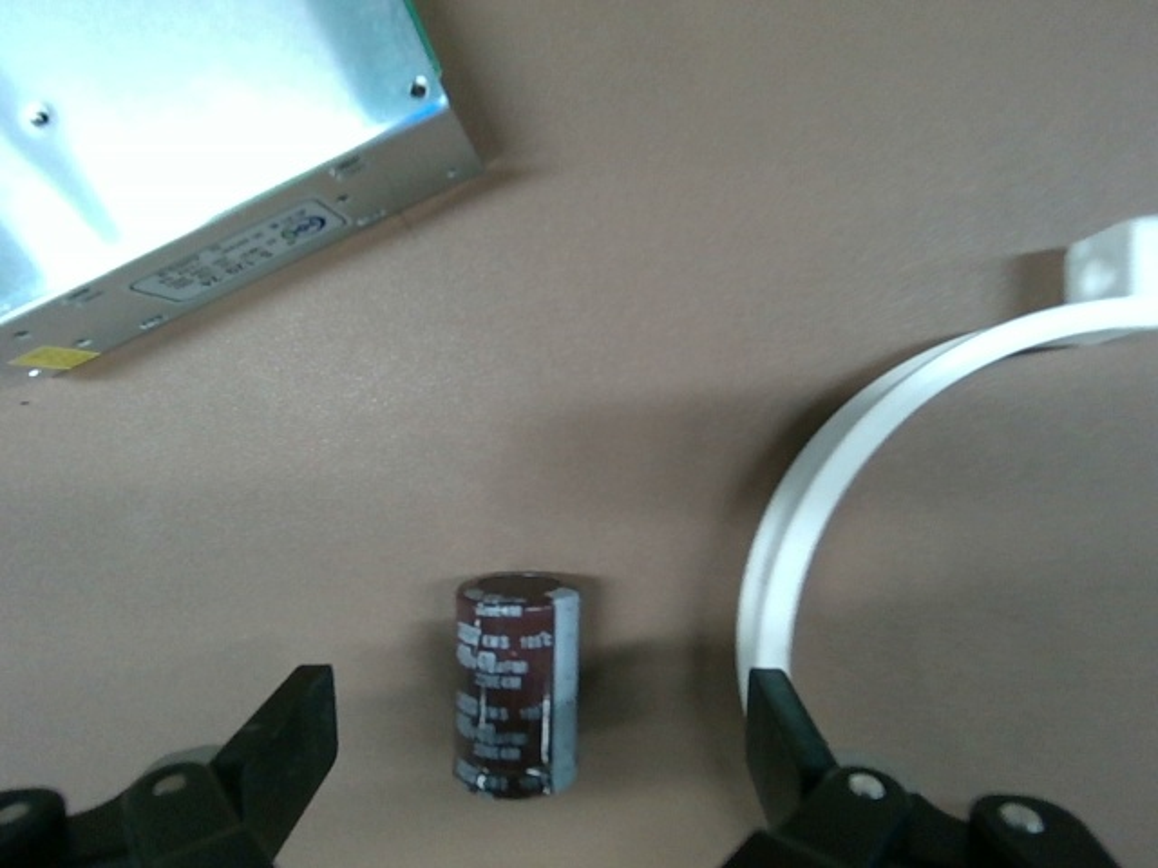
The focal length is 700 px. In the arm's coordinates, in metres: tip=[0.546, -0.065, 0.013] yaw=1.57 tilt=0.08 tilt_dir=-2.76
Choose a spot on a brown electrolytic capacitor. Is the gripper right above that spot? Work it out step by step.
Brown electrolytic capacitor: at (516, 684)
Spot straight below the gripper: (540, 706)
Gap right in the image ≈ -0.005 m
Gap up in the image ≈ 0.008 m
Image right, in the arm's axes = (cos(yaw), sin(yaw)) = (cos(1.57), sin(1.57)) = (0.001, 1.000)
Image up, in the arm's axes = (-sin(yaw), cos(yaw)) = (-1.000, 0.001)
Move = gap right × image right + gap up × image up = -0.005 × (0.001, 1.000) + 0.008 × (-1.000, 0.001) = (-0.008, -0.005) m
Goal = tip + move = (0.546, -0.065) + (-0.008, -0.005) = (0.538, -0.070) m
Length of the move = √((-0.008)² + (-0.005)²) = 0.009 m
Lined up (within 0.02 m)? 0.009 < 0.02, so yes
